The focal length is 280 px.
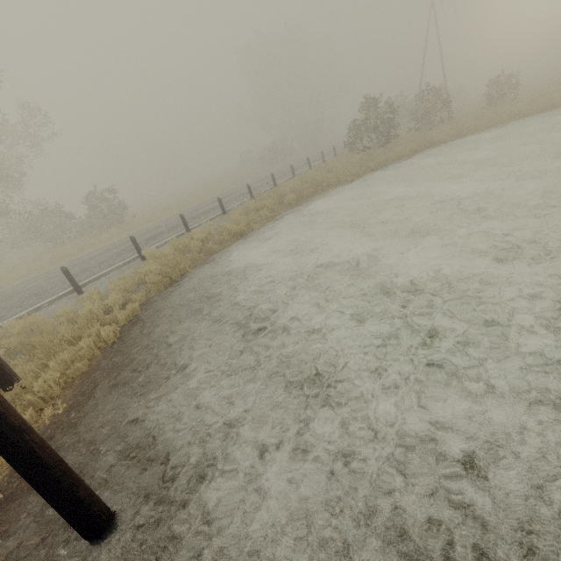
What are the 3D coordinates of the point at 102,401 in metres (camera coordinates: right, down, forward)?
(-2.94, 1.99, 4.63)

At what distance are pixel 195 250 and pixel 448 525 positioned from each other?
9269 mm

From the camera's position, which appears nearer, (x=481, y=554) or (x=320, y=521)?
(x=481, y=554)

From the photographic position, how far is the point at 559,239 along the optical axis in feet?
17.4

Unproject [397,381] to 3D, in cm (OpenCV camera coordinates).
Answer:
(147, 127, 352)

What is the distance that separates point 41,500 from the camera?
3320 mm

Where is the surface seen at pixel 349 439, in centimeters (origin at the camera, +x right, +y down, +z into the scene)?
(75, 172, 304)

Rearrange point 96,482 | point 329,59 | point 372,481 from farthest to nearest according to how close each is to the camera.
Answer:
point 329,59, point 96,482, point 372,481

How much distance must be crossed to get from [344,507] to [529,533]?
1358mm

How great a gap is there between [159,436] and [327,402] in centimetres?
227

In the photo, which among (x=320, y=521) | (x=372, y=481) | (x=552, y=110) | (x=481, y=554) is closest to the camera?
(x=481, y=554)

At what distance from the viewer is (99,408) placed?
4477mm

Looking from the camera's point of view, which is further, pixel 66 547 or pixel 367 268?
pixel 367 268

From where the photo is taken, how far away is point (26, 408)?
15.6ft

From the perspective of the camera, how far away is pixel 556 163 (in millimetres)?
9039

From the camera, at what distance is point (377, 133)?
20.6 metres

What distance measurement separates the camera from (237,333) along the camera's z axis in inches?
211

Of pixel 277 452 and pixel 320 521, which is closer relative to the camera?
pixel 320 521

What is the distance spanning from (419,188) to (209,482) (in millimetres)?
11462

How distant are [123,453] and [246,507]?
192 centimetres

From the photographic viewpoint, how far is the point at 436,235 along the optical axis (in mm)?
6832
